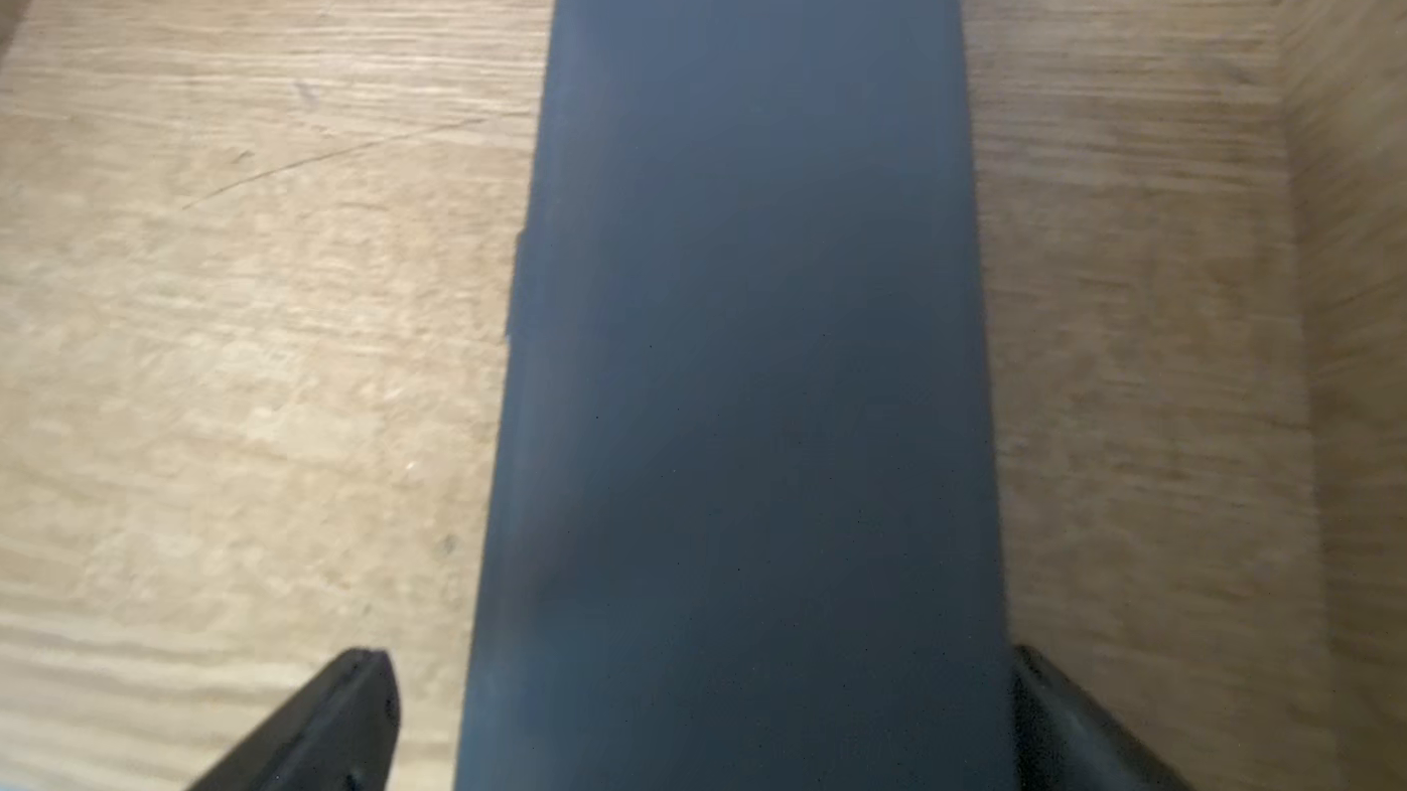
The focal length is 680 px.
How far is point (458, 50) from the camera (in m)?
0.154
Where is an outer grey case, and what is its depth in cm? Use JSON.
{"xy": [736, 695], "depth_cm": 8.3}
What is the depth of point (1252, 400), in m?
0.103
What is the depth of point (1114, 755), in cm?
7.1
